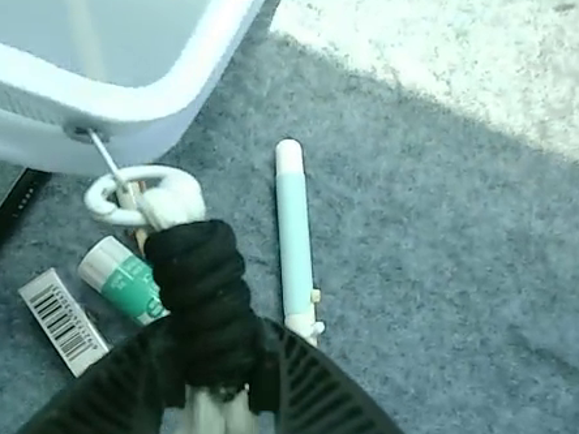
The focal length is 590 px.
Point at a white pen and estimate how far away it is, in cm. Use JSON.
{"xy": [292, 236], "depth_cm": 23.5}
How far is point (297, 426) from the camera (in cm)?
9.5
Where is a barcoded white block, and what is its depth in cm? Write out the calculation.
Location: (64, 321)
Opposite edges: (45, 334), (82, 309)
Span in the image = sqrt((82 - 45)^2 + (334 - 309)^2) = 45 px
True span: about 1.6 cm
Depth = focal length * true span / span in the image = 590 * 1.6 / 45 = 21.0 cm
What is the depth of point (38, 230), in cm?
23.8
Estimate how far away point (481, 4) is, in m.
0.269
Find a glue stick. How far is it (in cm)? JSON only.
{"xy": [124, 280], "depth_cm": 21.9}
